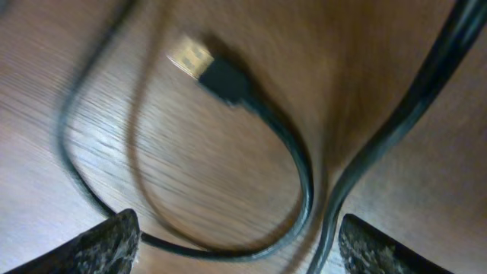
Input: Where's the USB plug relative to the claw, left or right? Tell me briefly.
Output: That's left.
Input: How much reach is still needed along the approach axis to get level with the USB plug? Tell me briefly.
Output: Close to 3.6 cm.
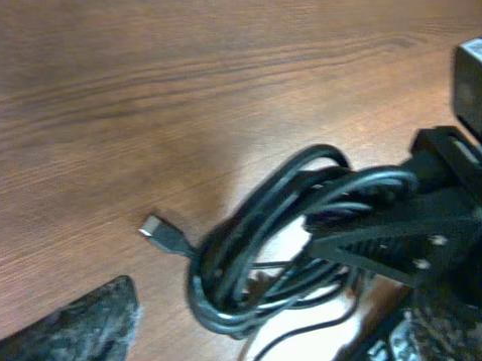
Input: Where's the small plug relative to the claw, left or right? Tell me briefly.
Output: That's left.
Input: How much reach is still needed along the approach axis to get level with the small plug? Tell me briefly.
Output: Close to 14.5 cm.
